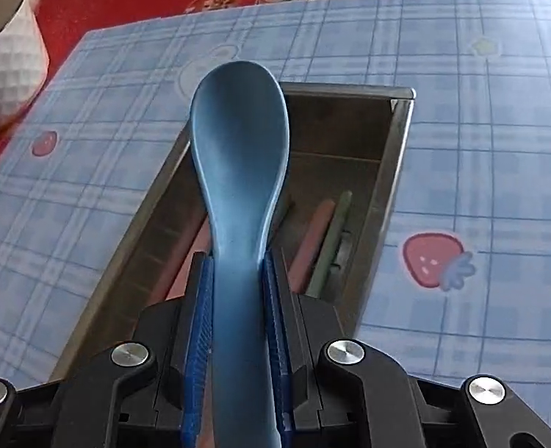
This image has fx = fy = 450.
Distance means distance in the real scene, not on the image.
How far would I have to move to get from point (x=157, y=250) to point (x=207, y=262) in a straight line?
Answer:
70 mm.
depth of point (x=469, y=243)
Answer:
170 mm.
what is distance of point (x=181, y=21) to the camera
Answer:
321 mm.
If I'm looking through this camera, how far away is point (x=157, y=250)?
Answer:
182 mm.
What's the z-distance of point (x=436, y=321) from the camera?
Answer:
160 mm.
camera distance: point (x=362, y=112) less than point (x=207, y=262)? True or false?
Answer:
False.
